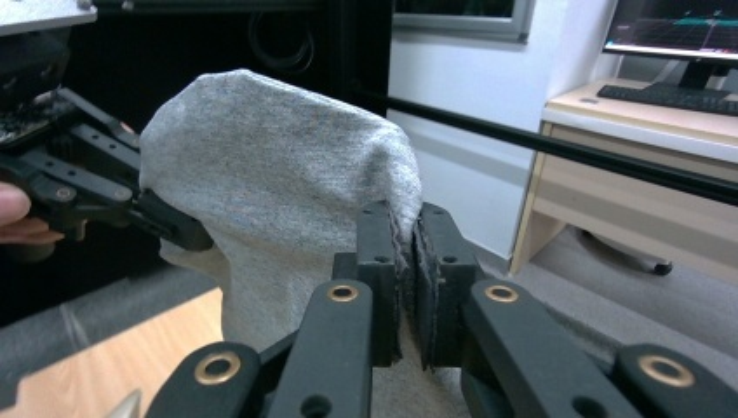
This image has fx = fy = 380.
What is the distance between the camera and the surface at <535, 274>?
Judging by eye, the surface at <535, 274> is 1.6 meters from the camera.
Need depth of the surface at <124, 283> from the camera.
Looking through the camera, the surface at <124, 283> is about 1.6 meters away.
Looking at this photo, what's the depth of the surface at <383, 51>?
The surface at <383, 51> appears at a camera distance of 1.4 meters.
